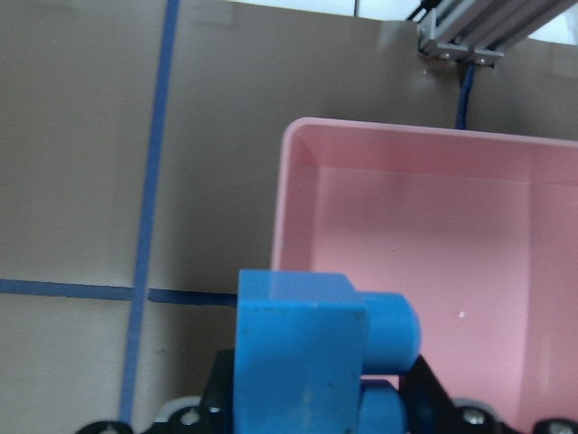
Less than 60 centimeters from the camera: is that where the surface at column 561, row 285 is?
Yes
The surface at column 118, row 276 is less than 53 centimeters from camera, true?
Yes
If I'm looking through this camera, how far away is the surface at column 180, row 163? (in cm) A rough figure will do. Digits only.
33
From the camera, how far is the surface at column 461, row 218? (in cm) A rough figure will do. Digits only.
35
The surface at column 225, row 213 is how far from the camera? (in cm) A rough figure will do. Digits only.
33
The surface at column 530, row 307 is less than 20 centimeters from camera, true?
No
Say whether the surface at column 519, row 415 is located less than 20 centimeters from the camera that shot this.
No
